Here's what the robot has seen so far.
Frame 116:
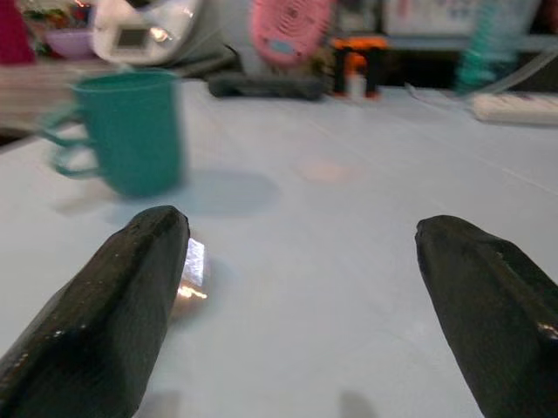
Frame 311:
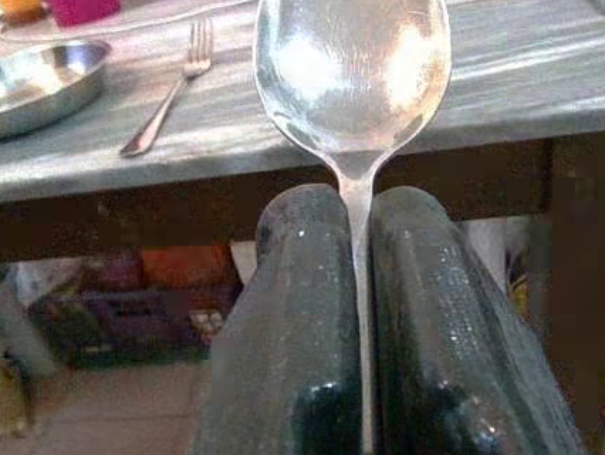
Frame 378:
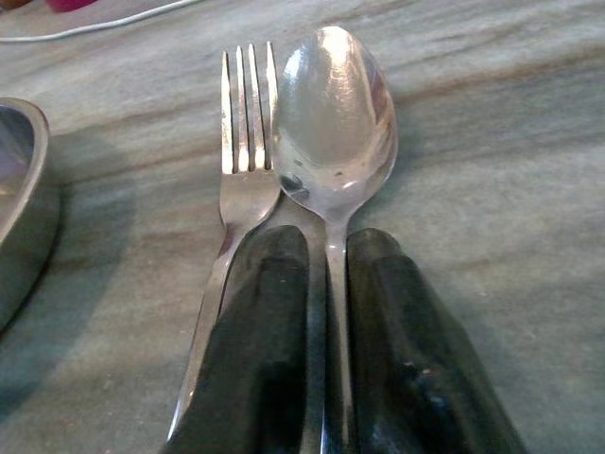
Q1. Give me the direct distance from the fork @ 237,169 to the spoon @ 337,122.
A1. 1.4 inches

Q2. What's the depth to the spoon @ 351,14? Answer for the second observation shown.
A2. 4.6 inches

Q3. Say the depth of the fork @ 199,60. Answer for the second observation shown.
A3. 19.1 inches

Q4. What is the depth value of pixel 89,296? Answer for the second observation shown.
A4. 45.1 inches

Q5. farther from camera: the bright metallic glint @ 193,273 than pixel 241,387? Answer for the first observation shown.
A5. yep

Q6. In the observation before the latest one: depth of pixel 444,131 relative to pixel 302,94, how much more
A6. 8.0 inches

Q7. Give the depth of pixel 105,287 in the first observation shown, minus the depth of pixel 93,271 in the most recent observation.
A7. -2.4 inches

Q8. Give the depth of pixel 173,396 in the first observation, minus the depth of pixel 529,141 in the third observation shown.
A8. 1.9 inches

